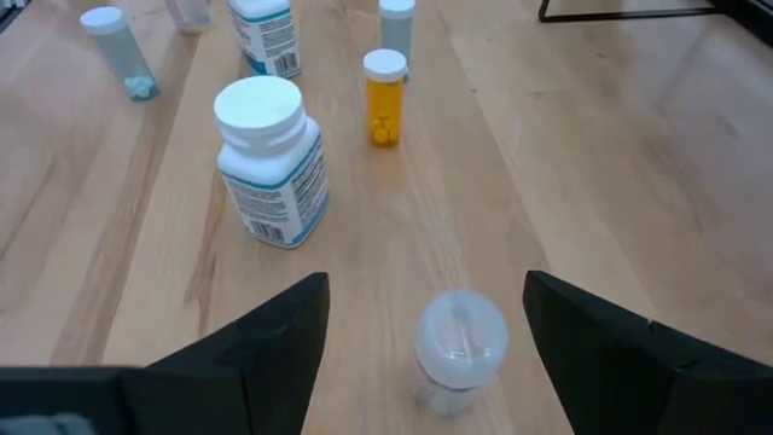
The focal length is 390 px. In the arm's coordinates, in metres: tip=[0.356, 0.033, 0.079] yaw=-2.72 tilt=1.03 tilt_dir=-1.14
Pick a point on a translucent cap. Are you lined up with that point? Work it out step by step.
Translucent cap: at (460, 351)
Spot straight below the gripper: (418, 341)
Offset right in the picture ~ 0.015 m
Offset up in the picture ~ -0.003 m
Picture right, in the arm's axes = (cos(yaw), sin(yaw)) = (cos(-2.72), sin(-2.72)) = (-0.912, -0.409)
Picture up, in the arm's axes = (-sin(yaw), cos(yaw)) = (0.409, -0.912)
Move = offset right * picture right + offset up * picture up = 0.015 * (-0.912, -0.409) + (-0.003) * (0.409, -0.912) = (-0.015, -0.003) m
New position = tip + move = (0.356, 0.033) + (-0.015, -0.003) = (0.341, 0.030) m
Length of the move = sqrt((-0.015)**2 + (-0.003)**2) = 0.015 m
Lined up (within 0.02 m)? 0.015 < 0.02, so yes
